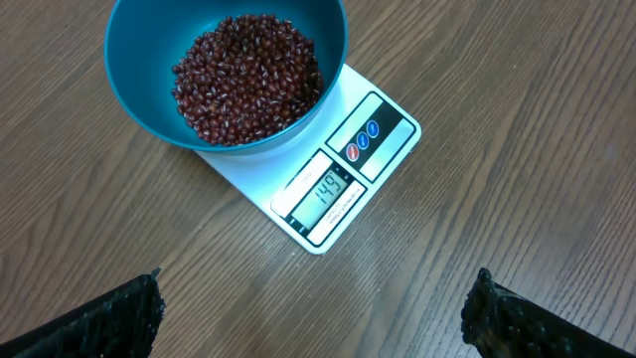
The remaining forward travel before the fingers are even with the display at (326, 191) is 18 cm.
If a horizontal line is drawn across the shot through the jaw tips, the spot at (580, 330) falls below it.
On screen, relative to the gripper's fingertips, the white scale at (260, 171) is higher.
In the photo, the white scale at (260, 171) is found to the left of the gripper.
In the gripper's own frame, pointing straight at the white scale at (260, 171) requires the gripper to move down.
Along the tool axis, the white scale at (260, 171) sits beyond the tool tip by 18 cm.
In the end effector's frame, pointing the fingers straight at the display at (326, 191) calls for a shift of 1 cm right and 6 cm down.
